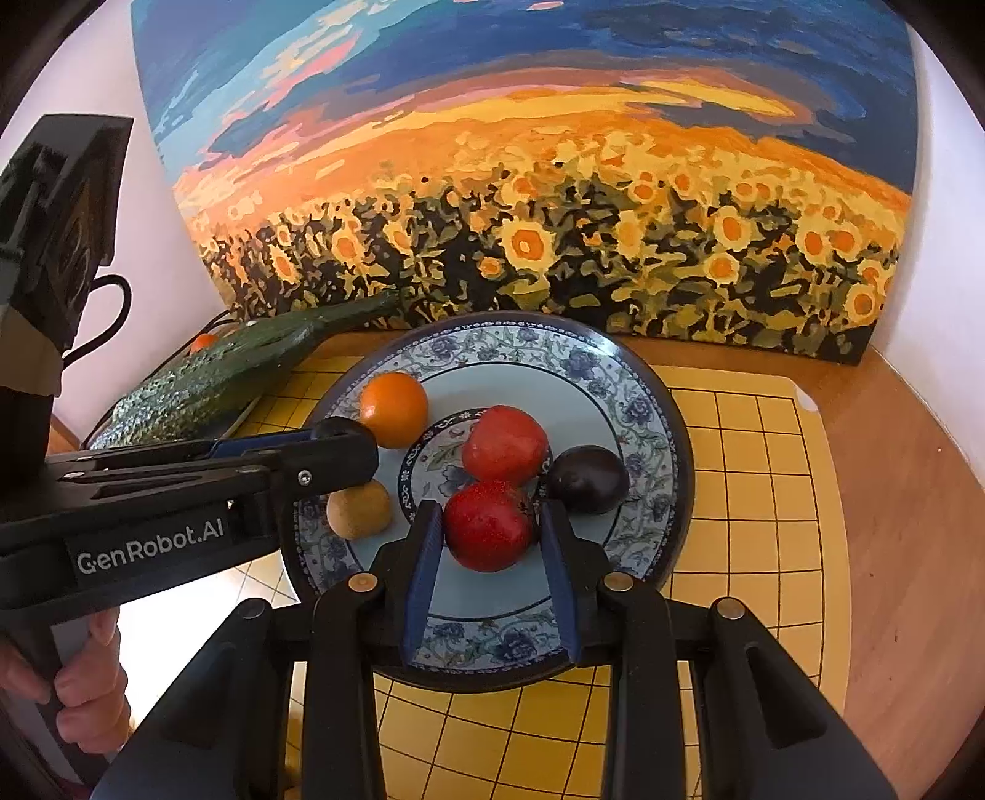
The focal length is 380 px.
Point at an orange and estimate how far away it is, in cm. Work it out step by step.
Position in the image: (391, 401)
Edges: (394, 372), (394, 448)
Size in the image = 448 − 372 = 76 px
Actual size ≈ 3.3 cm
Distance = focal length × actual size ÷ size in the image = 380 × 3.3 ÷ 76 = 16.5 cm
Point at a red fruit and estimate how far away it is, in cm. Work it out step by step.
Position in the image: (508, 442)
Edges: (471, 431), (541, 464)
Size in the image = √((541 − 471)² + (464 − 431)²) = 77 px
Actual size ≈ 2.8 cm
Distance = focal length × actual size ÷ size in the image = 380 × 2.8 ÷ 77 = 13.8 cm
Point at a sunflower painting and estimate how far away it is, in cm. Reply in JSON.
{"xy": [702, 170], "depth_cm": 12.3}
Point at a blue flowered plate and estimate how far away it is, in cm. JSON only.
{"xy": [490, 634], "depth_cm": 11.3}
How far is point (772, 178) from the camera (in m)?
0.111
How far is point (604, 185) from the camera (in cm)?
14.5
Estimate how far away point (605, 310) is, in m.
0.195
